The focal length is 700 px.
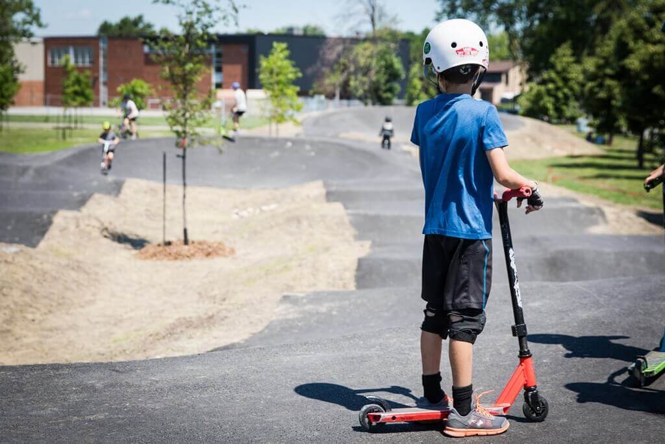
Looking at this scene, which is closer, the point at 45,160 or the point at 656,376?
the point at 656,376

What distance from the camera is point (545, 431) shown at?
3955 mm

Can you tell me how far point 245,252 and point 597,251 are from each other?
7446 mm

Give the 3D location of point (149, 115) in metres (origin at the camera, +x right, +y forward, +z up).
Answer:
(-15.65, 59.53, 9.11)

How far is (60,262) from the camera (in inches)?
520

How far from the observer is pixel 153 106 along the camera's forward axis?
72188 mm

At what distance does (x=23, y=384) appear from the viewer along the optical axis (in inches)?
204

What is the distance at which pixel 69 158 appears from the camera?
24.7 m

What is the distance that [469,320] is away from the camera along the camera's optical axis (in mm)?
3760

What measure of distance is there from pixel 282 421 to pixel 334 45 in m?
67.5

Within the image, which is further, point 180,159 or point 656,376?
point 180,159

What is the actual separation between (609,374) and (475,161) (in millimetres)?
2255

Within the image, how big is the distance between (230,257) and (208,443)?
37.6 ft

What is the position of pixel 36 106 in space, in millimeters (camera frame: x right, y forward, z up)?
(-32124, 75375, 12526)

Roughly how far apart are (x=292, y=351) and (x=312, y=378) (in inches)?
36.6

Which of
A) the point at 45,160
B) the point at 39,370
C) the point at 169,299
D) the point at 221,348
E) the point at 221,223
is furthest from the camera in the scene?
the point at 45,160

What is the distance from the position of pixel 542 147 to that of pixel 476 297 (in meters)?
39.7

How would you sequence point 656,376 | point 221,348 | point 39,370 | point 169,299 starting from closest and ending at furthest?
point 656,376 → point 39,370 → point 221,348 → point 169,299

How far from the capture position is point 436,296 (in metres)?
3.84

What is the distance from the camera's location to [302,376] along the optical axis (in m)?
5.20

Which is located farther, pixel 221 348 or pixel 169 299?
pixel 169 299

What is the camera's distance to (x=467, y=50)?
12.2ft

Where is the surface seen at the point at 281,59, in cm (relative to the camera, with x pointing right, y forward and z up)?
(-270, 3681, 859)
